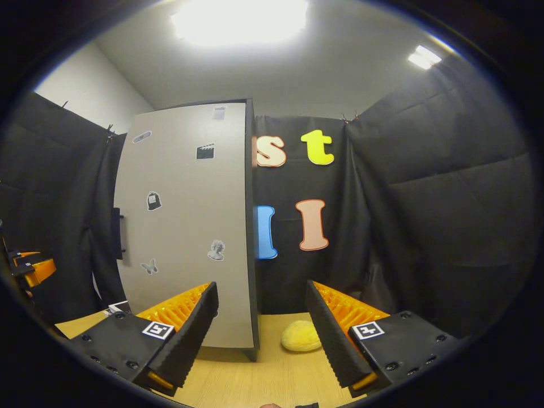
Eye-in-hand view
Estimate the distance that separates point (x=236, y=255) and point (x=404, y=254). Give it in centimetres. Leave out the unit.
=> 73.2
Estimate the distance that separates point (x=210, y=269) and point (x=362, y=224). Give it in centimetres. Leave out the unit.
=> 83.8
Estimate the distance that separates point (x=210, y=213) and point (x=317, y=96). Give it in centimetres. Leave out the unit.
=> 207.5
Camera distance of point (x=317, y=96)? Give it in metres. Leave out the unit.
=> 1.715
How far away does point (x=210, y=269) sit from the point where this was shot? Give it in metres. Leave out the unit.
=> 0.369
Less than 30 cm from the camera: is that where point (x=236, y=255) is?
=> Nope
